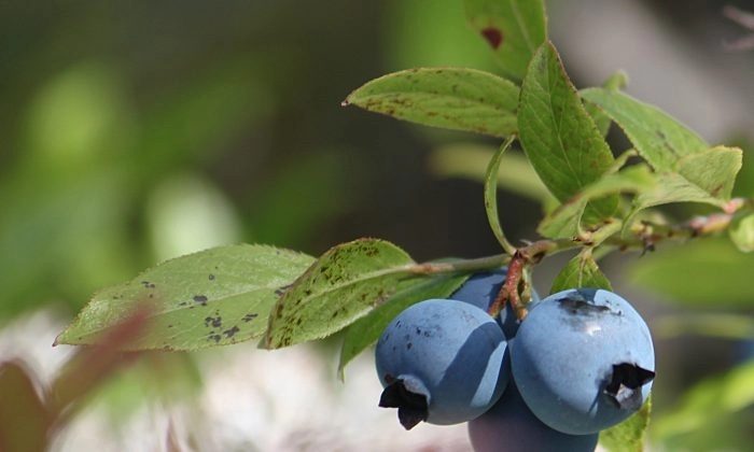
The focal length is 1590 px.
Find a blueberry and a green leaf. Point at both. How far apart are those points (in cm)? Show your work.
Blueberry: pixel (583, 361), depth ≈ 10.2 cm
Green leaf: pixel (195, 298), depth ≈ 11.0 cm
Difference across the image ≈ 2.6 cm
Depth difference = 11.0 - 10.2 = 0.8 cm
Straight-line distance = √(difference across the image² + depth difference²) = √(2.6² + 0.8²) = 2.7 cm
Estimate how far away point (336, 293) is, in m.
0.11
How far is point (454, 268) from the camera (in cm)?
11.4
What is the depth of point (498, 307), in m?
0.11
